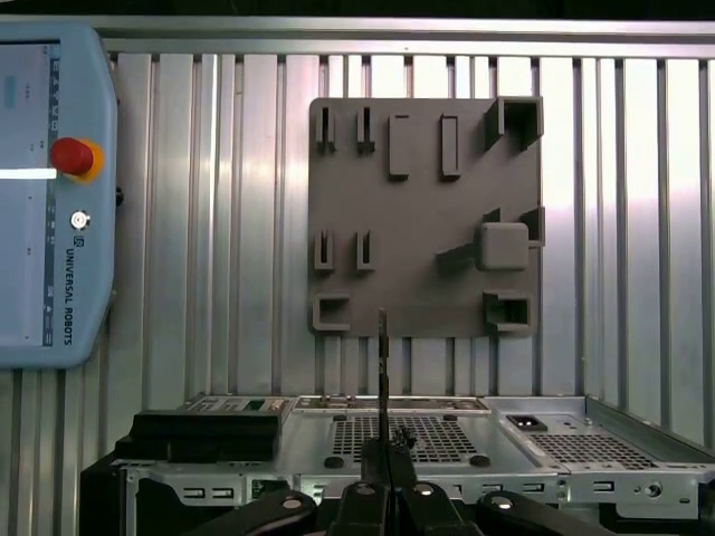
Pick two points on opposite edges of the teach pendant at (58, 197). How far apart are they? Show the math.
Actual size: about 28.8 cm
Edges: (58, 24), (58, 367)
Apparent size = 367 - 24 = 343 px
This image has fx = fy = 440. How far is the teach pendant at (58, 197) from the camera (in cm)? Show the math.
Distance = focal length * actual size / apparent size = 440 * 28.8 / 343 = 36.9 cm
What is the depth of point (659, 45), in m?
0.408
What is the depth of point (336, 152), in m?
0.399
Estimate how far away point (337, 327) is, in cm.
35.8
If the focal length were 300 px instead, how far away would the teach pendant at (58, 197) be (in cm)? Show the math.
Distance = focal length * actual size / apparent size = 300 * 28.8 / 343 = 25.2 cm
